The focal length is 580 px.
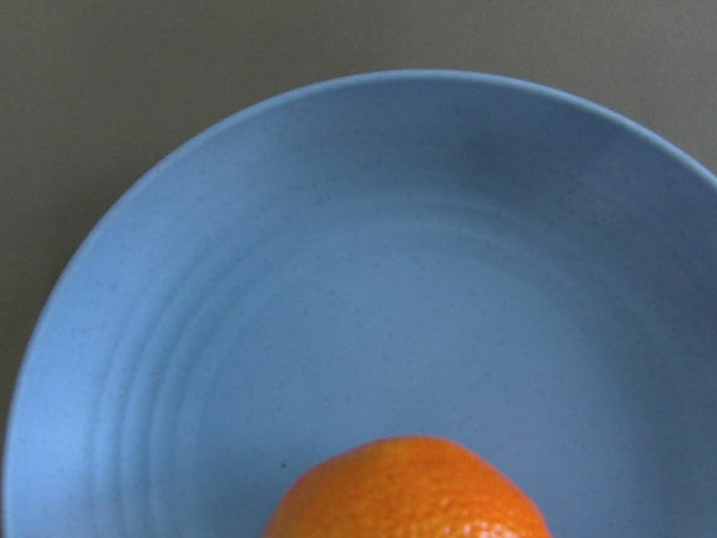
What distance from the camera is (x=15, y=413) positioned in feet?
0.52

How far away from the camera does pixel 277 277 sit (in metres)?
0.18

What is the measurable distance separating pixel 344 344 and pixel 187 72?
0.11 metres

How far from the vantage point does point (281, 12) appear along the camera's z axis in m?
0.20

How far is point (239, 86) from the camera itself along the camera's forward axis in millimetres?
196

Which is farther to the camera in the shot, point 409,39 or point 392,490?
point 409,39

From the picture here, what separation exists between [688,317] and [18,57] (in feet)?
0.76

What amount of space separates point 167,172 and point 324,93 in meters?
0.05

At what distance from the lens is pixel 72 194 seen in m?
0.20

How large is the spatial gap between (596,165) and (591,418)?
2.91 inches

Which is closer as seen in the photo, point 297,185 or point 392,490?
point 392,490

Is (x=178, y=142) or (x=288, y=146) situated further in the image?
(x=178, y=142)

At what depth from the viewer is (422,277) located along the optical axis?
0.595ft

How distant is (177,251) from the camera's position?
0.564 ft

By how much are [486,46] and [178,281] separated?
0.399 feet

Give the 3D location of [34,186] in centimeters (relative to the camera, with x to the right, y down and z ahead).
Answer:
(-11.2, -2.8, 20.1)

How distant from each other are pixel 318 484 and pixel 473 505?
0.03m

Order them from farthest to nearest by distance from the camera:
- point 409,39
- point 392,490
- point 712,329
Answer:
1. point 409,39
2. point 712,329
3. point 392,490

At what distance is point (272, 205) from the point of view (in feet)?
0.58

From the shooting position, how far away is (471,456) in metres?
0.14

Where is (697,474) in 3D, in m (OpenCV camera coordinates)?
(0.097, 0.058, 0.167)

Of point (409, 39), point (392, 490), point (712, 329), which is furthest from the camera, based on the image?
point (409, 39)

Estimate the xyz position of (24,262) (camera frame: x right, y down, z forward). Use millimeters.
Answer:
(-115, -2, 200)
